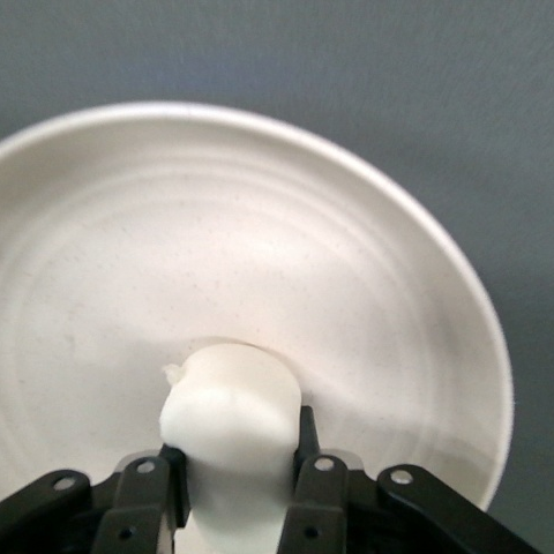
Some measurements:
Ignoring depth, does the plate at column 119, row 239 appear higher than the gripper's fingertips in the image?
yes
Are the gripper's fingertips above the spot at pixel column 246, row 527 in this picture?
yes
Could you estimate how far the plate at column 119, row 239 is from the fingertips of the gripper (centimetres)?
9
